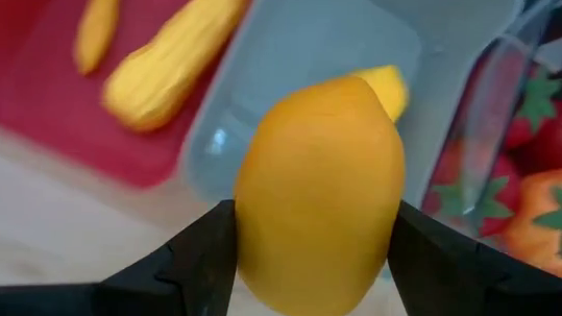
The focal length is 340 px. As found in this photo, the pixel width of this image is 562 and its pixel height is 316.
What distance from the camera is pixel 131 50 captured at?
22.1cm

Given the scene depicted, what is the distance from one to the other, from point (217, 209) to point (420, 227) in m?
0.055

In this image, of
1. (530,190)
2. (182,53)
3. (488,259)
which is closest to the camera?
(488,259)

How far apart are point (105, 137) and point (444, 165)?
0.215 m

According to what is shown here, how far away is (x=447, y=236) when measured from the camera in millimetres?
78

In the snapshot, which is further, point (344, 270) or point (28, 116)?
point (28, 116)

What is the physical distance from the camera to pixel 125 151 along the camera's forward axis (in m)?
0.218

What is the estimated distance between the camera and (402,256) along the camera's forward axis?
8.9 centimetres

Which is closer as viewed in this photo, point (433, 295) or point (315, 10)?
point (433, 295)

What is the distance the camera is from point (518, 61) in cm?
17.8

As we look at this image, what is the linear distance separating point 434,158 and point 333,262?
0.143 m

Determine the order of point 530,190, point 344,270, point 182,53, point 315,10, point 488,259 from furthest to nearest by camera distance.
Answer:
point 315,10
point 530,190
point 182,53
point 344,270
point 488,259

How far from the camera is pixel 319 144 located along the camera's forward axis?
91 mm

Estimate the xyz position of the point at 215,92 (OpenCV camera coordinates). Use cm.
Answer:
(-3.0, -3.0, 15.6)

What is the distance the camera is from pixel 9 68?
7.95 inches

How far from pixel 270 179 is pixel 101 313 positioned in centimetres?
5.9

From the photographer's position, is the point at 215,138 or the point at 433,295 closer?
the point at 433,295

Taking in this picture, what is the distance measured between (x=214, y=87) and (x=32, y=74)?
5.31 inches

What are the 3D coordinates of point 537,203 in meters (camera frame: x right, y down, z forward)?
(0.158, 0.028, 0.208)

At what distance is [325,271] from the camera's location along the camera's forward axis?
0.316ft

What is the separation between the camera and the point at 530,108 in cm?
22.3

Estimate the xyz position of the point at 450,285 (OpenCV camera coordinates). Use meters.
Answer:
(0.035, 0.026, 0.069)

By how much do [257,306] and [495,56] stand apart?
216 mm
